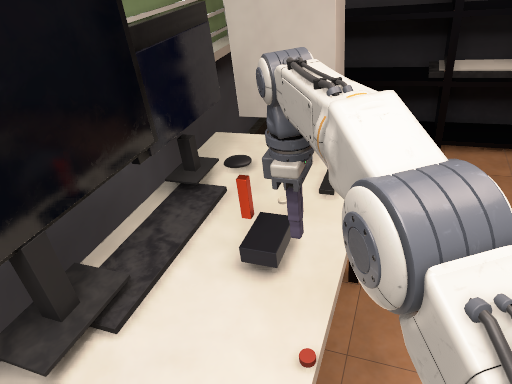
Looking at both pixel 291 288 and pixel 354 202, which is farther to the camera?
pixel 291 288

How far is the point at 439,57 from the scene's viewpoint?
9.749 feet

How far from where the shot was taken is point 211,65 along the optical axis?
140.5cm

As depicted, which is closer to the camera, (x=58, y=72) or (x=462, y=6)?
(x=58, y=72)

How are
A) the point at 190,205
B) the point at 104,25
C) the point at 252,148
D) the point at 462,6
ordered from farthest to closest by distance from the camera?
the point at 462,6 > the point at 252,148 > the point at 190,205 > the point at 104,25

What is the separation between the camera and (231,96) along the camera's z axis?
3047mm

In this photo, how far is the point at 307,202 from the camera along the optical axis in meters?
1.26

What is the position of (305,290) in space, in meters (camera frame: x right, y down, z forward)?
(0.120, 0.238, 0.944)

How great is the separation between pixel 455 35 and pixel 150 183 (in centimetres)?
215.7

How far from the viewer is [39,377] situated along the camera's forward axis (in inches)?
32.28

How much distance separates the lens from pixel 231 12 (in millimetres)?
1695

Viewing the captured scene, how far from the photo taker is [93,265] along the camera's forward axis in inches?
43.60

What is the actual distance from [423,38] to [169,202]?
100.23 inches

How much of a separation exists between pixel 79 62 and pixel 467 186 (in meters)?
0.83

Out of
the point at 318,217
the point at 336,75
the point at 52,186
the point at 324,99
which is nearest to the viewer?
the point at 324,99

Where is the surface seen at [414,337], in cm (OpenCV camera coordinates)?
(10.0, 9.2, 24.6)

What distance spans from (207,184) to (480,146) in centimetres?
236.5

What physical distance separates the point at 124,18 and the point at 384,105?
2.857ft

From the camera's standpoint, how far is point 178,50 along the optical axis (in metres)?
1.20

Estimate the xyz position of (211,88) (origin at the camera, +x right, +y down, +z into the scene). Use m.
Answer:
(-0.162, -0.377, 1.423)

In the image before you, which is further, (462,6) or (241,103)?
(462,6)

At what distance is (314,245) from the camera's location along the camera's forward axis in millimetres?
1079

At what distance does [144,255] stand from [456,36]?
2484mm
